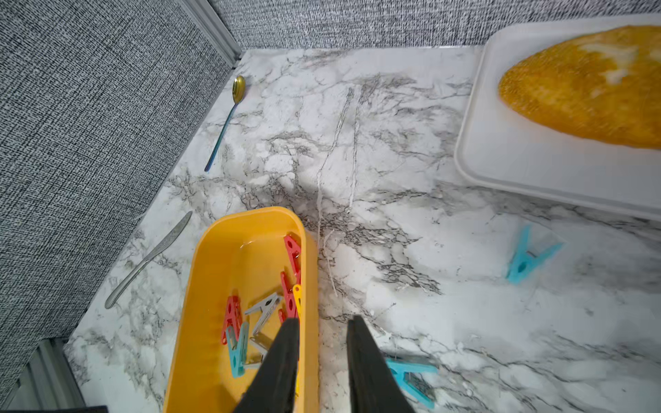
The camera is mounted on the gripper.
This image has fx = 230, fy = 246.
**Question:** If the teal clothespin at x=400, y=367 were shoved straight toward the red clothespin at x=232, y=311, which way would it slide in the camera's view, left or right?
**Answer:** left

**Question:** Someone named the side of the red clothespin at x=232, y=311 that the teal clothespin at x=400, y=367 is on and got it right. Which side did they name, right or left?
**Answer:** right

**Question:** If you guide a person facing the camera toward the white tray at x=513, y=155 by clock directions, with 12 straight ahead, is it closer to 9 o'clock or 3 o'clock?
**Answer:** 9 o'clock

